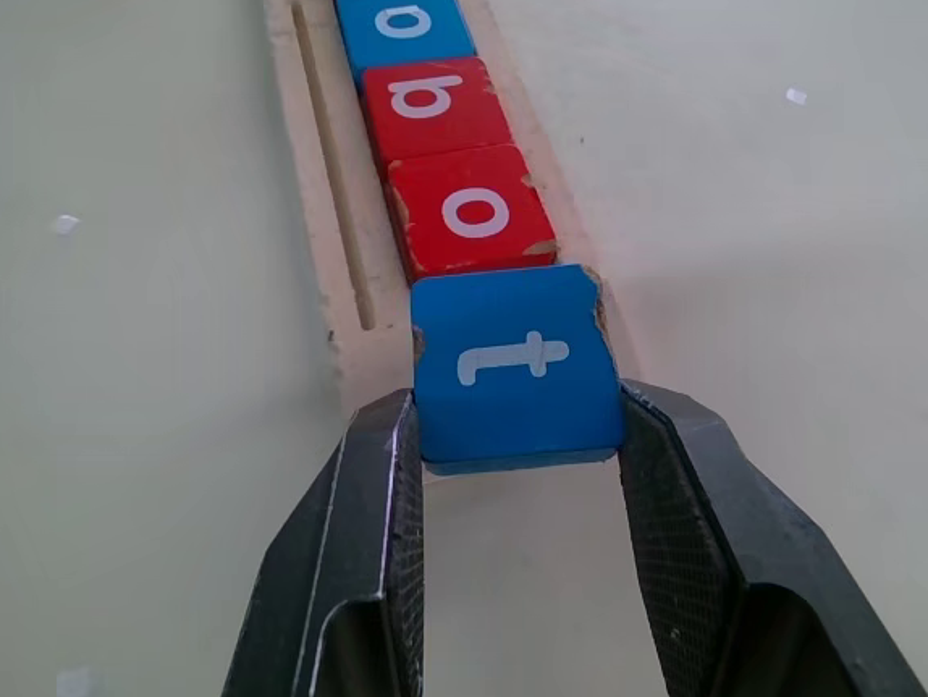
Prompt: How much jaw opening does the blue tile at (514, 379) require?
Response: 3 cm.

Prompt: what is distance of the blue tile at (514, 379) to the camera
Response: 10 cm.

